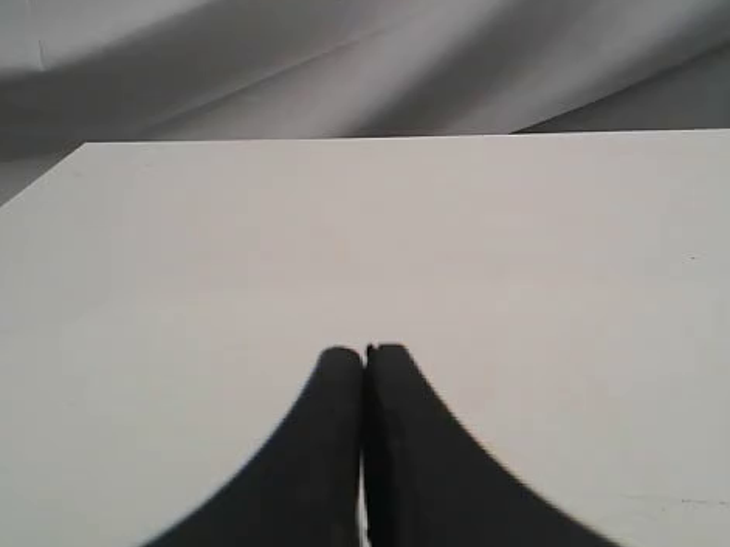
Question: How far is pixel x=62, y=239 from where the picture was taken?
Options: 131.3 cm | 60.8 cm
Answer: 60.8 cm

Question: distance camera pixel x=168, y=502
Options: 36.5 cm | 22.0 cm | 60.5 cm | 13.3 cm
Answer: 36.5 cm

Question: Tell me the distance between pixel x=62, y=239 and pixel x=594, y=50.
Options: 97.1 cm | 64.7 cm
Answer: 64.7 cm

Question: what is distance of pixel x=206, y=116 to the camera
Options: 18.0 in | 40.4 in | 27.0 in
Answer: 40.4 in

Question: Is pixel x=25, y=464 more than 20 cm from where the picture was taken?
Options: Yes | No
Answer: Yes

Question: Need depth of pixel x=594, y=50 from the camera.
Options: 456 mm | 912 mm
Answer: 912 mm

